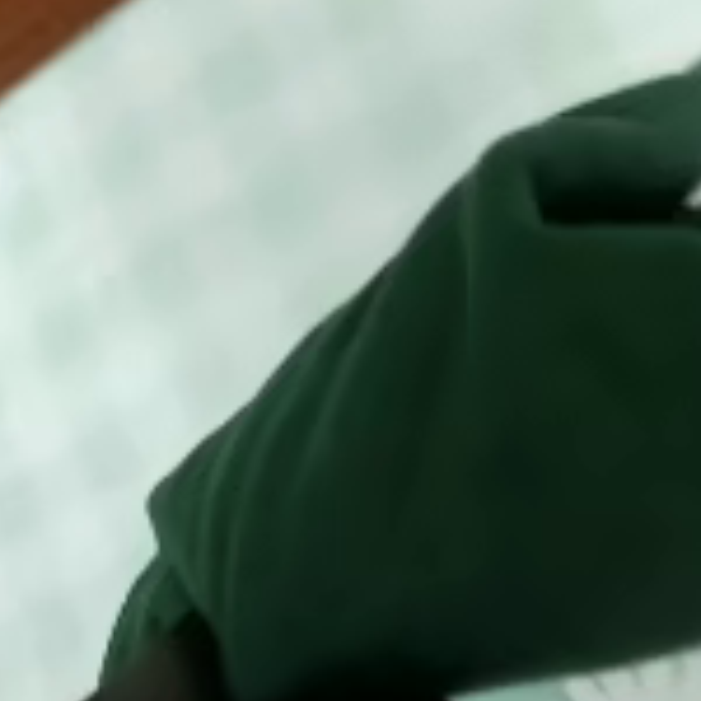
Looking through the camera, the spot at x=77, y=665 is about 25 inches away.
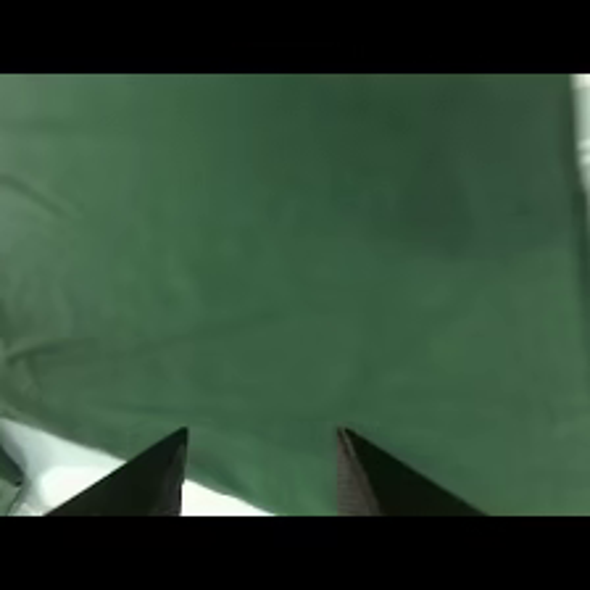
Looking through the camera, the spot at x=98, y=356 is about 14 inches away.
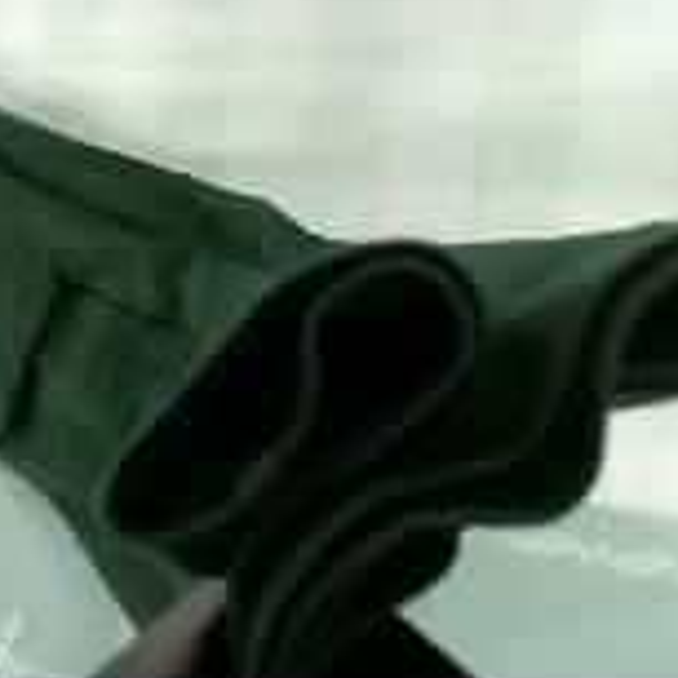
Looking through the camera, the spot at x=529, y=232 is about 16 inches away.
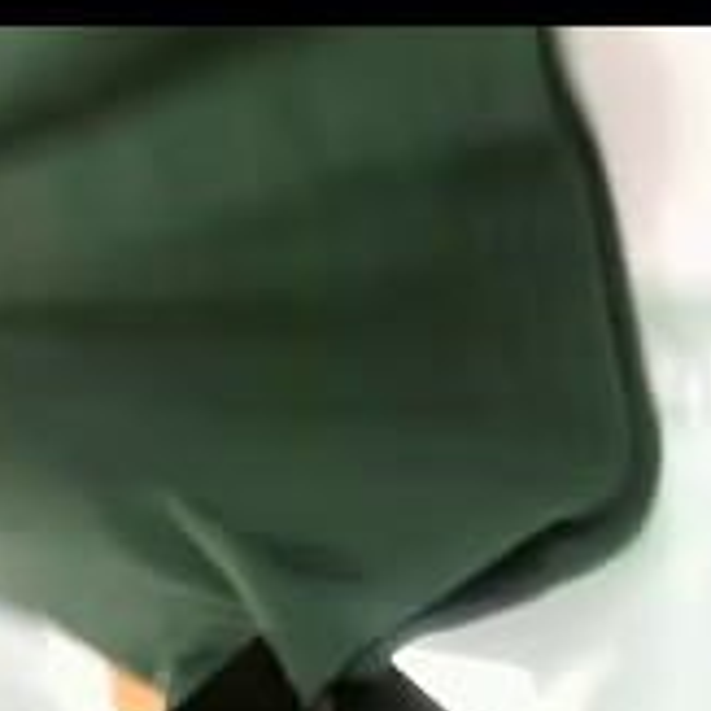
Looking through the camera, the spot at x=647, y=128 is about 8 inches away.
